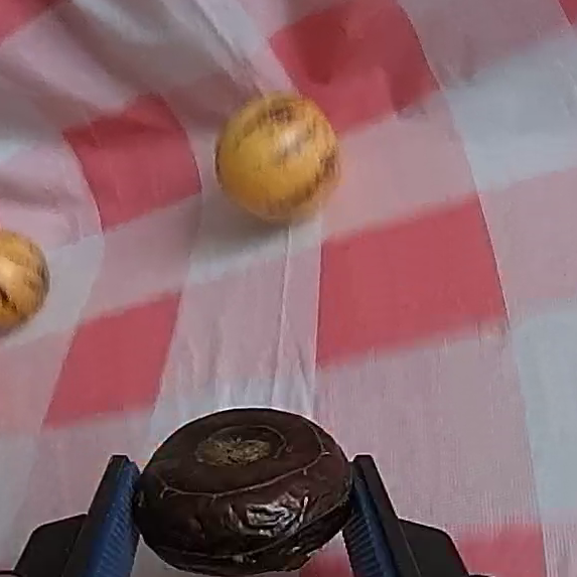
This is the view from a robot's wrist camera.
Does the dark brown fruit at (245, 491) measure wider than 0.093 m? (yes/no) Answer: no
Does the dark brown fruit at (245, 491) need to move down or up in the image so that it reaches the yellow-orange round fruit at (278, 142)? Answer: up
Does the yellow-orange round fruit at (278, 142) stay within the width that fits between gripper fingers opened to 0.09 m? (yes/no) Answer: yes
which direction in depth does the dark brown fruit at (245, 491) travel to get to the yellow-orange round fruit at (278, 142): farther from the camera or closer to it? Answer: farther
